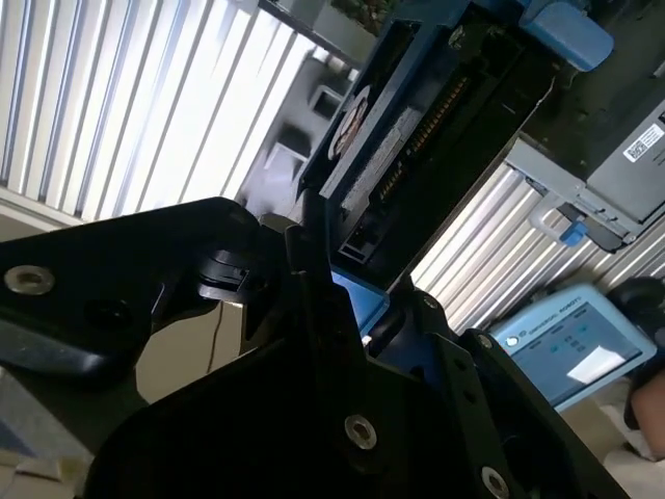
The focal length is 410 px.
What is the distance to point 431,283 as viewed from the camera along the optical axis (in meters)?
0.553

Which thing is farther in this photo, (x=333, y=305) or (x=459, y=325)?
(x=459, y=325)

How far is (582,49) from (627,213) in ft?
0.880

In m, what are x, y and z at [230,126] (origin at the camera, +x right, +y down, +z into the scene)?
(-0.108, -0.130, 0.436)

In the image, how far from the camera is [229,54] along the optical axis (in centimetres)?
39.9

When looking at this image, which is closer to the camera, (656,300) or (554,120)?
(554,120)

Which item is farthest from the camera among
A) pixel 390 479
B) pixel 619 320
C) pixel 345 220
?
pixel 619 320

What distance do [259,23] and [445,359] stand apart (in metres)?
0.389

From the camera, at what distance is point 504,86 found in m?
0.113

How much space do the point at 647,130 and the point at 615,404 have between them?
3.017 ft

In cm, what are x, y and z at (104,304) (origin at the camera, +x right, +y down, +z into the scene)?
(-3.9, 1.0, 7.0)

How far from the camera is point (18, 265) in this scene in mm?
68

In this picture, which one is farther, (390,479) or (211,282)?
(211,282)

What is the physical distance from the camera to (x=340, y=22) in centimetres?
23.9

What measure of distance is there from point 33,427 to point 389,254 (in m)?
0.098

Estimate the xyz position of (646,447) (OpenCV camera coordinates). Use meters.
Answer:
(0.658, 0.415, 0.850)

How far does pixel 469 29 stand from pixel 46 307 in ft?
0.401

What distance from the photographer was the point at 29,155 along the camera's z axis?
17.58 inches

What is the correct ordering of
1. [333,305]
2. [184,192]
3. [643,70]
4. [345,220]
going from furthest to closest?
[184,192]
[643,70]
[345,220]
[333,305]

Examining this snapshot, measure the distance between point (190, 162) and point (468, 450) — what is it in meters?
0.446

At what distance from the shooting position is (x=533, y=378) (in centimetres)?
61.7

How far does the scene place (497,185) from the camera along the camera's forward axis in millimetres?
481

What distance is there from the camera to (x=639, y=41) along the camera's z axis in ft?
1.026
